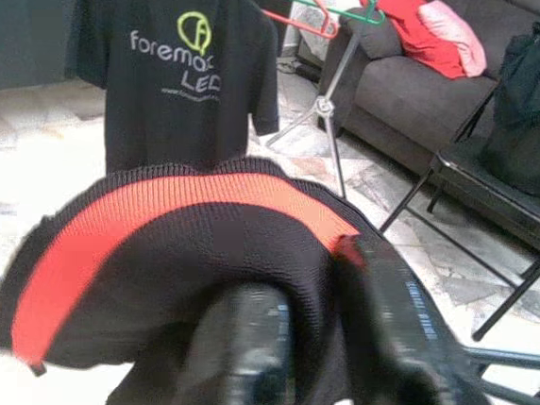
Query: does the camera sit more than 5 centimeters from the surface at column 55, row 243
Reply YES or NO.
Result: YES
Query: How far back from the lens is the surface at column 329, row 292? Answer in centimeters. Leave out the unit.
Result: 8.5
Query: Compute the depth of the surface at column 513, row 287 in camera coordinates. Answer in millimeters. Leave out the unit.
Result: 1309
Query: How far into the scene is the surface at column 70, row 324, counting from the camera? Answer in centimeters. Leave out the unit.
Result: 9.3
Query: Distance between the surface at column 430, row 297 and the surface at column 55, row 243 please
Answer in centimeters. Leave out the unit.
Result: 8.2
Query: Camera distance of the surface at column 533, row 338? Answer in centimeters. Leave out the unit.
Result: 116.7
